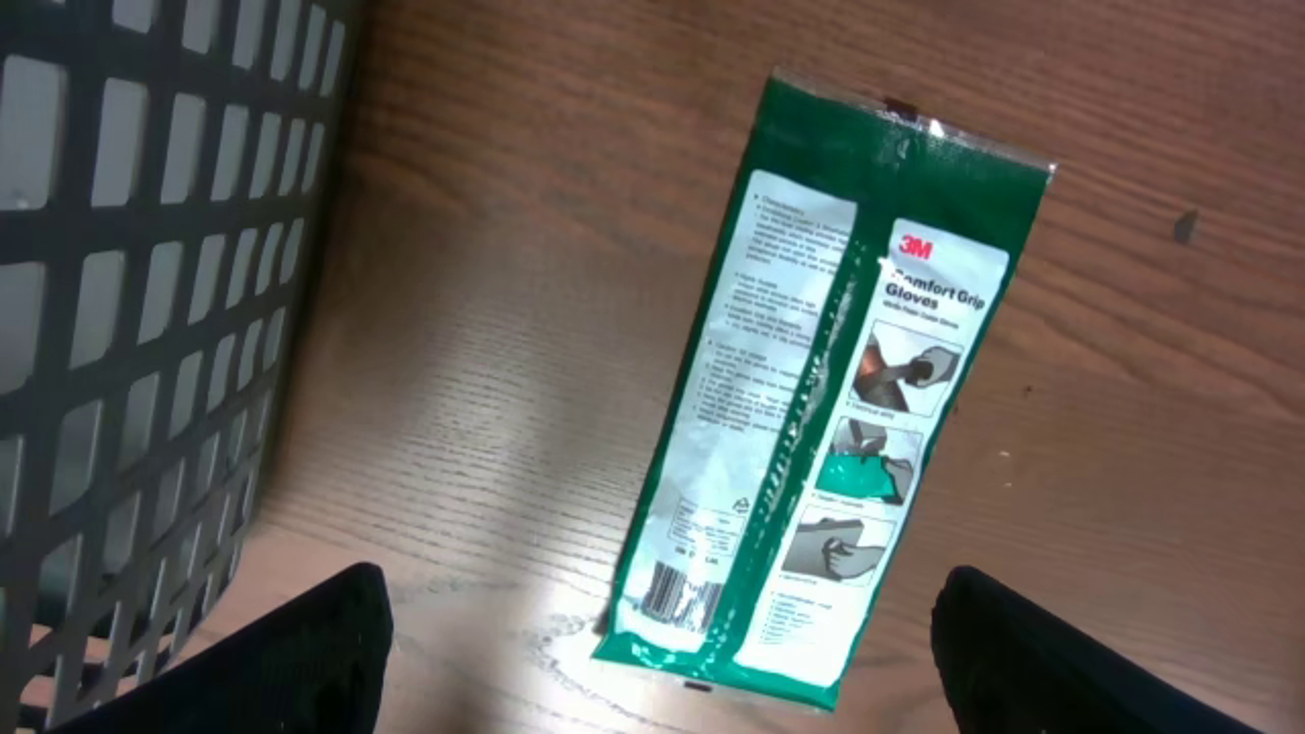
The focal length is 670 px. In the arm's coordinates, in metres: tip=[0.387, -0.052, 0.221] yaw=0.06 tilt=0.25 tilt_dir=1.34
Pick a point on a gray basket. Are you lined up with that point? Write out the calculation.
Gray basket: pixel (170, 94)
Where the gripper would land: (620, 334)
Error right in the image: about -0.104 m
Error up in the image: about 0.080 m
Image right, in the arm's axes = (cos(yaw), sin(yaw)) = (cos(0.06), sin(0.06)) = (0.998, 0.060)
Image up, in the arm's axes = (-sin(yaw), cos(yaw)) = (-0.060, 0.998)
Move = error right * image right + error up * image up = -0.104 * (0.998, 0.060) + 0.080 * (-0.060, 0.998) = (-0.109, 0.074) m
Goal = tip + move = (0.387, -0.052) + (-0.109, 0.074) = (0.278, 0.022) m
Distance to move = sqrt((-0.109)^2 + 0.074^2) = 0.132 m
Lined up (within 0.02 m)? 0.132 >= 0.02, so no
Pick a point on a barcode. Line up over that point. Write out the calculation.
Barcode: pixel (682, 600)
Where the gripper would land: (620, 334)
Error right in the image: about 0.032 m
Error up in the image: about -0.136 m
Image right, in the arm's axes = (cos(yaw), sin(yaw)) = (cos(0.06), sin(0.06)) = (0.998, 0.060)
Image up, in the arm's axes = (-sin(yaw), cos(yaw)) = (-0.060, 0.998)
Move = error right * image right + error up * image up = 0.032 * (0.998, 0.060) + (-0.136) * (-0.060, 0.998) = (0.040, -0.134) m
Goal = tip + move = (0.387, -0.052) + (0.040, -0.134) = (0.427, -0.186) m
Distance to move = sqrt(0.040^2 + (-0.134)^2) = 0.140 m
Lined up already (within 0.02 m)? 0.140 >= 0.02, so no
